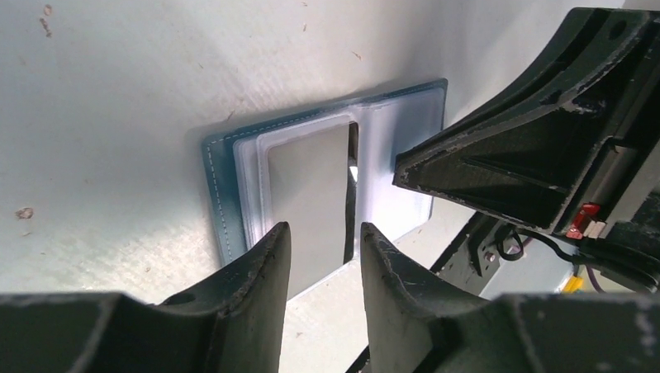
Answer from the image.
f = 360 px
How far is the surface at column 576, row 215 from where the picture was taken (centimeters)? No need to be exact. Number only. 17
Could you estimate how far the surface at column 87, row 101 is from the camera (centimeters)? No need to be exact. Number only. 11
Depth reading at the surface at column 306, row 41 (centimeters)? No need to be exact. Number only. 15
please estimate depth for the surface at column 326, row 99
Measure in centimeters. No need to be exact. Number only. 17
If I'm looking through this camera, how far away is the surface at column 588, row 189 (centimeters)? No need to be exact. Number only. 16
